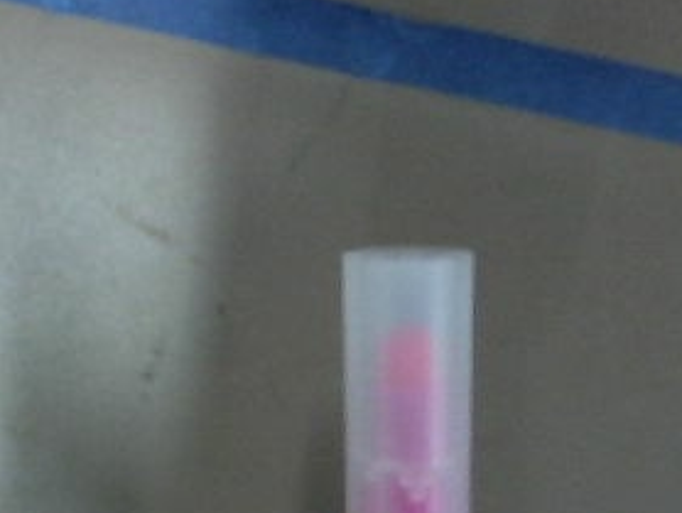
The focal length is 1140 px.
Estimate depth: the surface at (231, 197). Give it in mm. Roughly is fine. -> 172 mm
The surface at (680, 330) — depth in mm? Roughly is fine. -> 183 mm
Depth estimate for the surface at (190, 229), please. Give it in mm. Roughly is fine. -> 172 mm
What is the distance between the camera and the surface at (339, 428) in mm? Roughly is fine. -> 179 mm
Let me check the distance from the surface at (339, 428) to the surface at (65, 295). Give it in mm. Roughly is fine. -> 47 mm
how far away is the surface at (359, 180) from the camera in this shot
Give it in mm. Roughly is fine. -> 174 mm
